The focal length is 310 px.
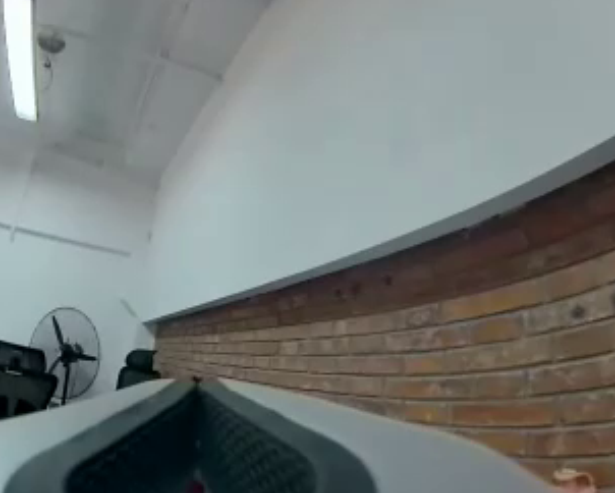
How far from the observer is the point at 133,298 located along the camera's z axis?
8.828 ft

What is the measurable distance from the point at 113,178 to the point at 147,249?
36.52 inches

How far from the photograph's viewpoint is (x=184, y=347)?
1.983 m

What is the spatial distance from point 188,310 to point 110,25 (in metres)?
2.092

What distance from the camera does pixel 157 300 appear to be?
7.323 feet

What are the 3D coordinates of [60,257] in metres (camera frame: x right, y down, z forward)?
(-2.309, 0.140, 2.279)

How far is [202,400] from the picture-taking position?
3.88 inches

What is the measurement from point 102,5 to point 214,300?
6.905ft

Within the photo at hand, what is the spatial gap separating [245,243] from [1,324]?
2.470 m

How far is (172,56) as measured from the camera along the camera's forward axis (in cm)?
178.8

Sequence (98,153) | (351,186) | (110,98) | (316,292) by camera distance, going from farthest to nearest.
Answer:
(98,153)
(110,98)
(316,292)
(351,186)

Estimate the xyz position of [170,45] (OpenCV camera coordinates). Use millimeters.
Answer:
(-851, -1397, 1712)

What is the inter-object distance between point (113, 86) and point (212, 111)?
94.1cm

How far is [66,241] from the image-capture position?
235.6 cm

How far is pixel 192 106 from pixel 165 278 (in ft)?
4.746

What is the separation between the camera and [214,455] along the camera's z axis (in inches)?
3.67

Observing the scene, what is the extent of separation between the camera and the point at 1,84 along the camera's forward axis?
1.699 meters

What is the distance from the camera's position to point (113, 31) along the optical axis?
62.81 inches

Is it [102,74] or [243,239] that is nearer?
[243,239]

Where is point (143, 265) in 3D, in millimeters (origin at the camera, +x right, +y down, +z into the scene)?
(-1663, 221, 2852)

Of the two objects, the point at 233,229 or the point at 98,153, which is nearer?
the point at 233,229

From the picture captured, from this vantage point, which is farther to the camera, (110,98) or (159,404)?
(110,98)

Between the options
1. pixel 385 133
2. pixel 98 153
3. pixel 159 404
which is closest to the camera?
pixel 159 404
